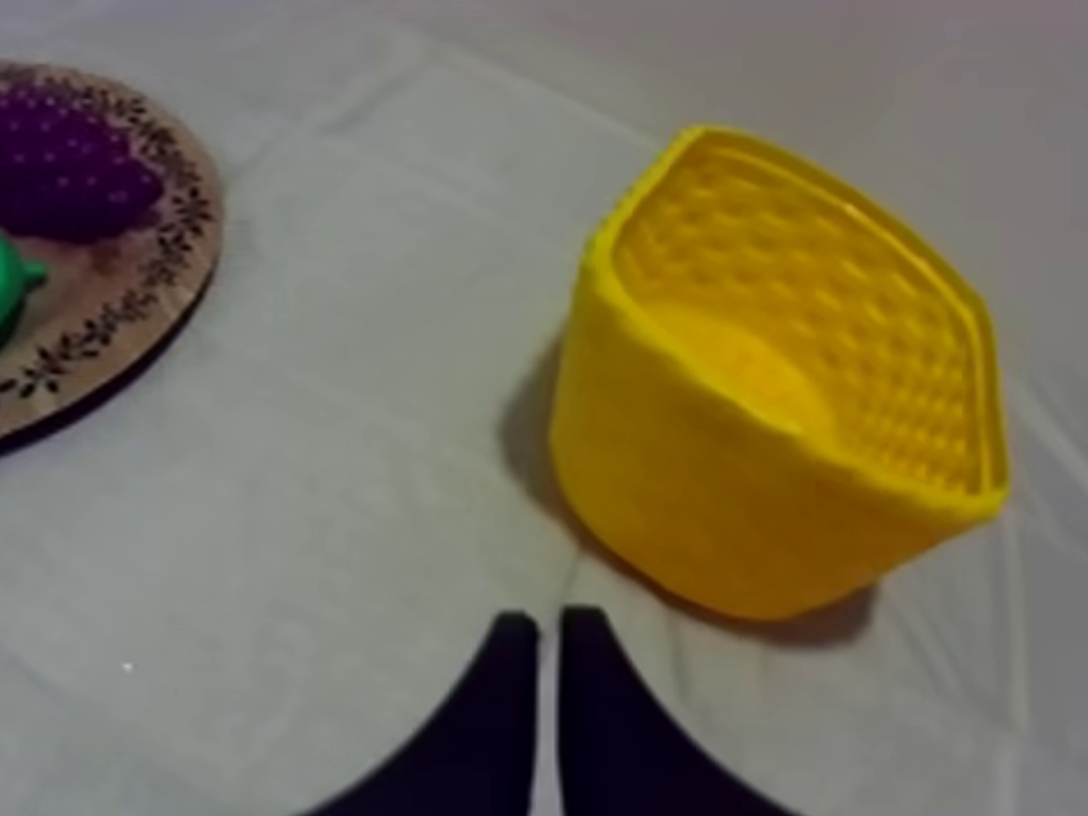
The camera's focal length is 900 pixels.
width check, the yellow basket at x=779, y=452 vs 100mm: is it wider Yes.
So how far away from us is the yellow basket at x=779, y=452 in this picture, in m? About 0.270m.
